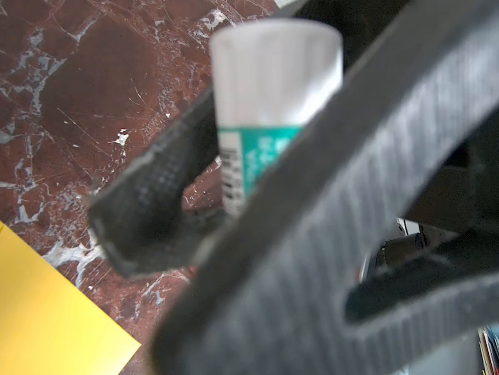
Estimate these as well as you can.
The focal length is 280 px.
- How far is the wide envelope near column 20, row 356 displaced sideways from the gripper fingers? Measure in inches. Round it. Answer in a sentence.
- To line the gripper up with the wide envelope near column 20, row 356, it needs to move 6 in left.
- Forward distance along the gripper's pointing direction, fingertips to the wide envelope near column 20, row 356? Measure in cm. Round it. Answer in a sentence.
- Along the tool axis, the wide envelope near column 20, row 356 sits beyond the tool tip by 3 cm.
